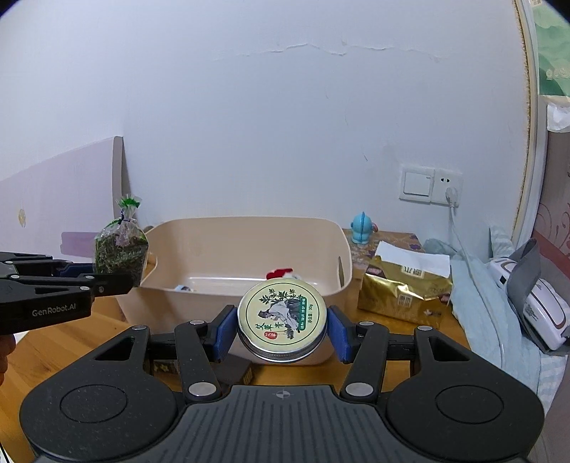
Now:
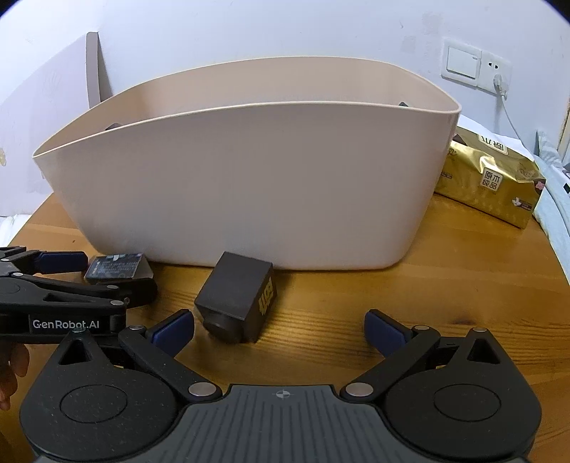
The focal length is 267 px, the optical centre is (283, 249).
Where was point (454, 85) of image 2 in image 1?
[410, 204]
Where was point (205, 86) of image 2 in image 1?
[213, 231]
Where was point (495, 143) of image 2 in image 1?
[415, 270]
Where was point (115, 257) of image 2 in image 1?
hidden
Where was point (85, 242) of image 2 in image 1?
hidden
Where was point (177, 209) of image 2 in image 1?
hidden
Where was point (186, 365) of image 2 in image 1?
hidden
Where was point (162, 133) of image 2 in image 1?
[201, 299]
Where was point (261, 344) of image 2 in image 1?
hidden
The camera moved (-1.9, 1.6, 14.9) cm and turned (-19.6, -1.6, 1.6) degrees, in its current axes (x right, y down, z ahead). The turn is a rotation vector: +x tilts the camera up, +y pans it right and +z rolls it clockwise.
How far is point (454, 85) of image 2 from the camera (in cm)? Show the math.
Same point in image 1: (410, 204)
Lens distortion: too large to triangulate
Estimated depth ~ 38.2 cm
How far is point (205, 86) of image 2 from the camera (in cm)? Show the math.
Same point in image 1: (213, 231)
Lens distortion: too large to triangulate
Estimated depth ~ 25.5 cm
